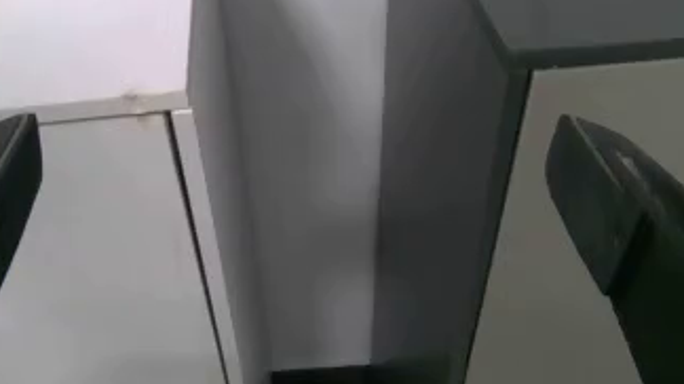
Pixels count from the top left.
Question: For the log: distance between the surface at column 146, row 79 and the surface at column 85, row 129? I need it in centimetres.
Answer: about 4.1 centimeters

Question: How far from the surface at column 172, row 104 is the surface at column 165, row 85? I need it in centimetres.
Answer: about 1.0 centimeters

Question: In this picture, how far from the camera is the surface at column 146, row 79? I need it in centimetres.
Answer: about 34.0 centimeters

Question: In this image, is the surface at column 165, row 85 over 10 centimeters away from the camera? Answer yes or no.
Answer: yes

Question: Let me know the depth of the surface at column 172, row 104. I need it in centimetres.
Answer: about 33.8 centimeters

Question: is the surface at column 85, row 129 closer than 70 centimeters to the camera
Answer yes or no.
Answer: yes

